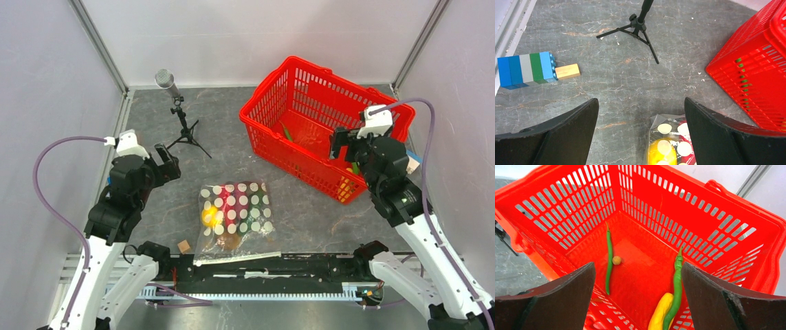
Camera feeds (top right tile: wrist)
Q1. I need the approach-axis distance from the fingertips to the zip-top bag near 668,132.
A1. 3 cm forward.

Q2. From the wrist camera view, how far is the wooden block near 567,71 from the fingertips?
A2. 26 cm away.

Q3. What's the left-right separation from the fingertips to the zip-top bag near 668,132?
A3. 5 cm right.

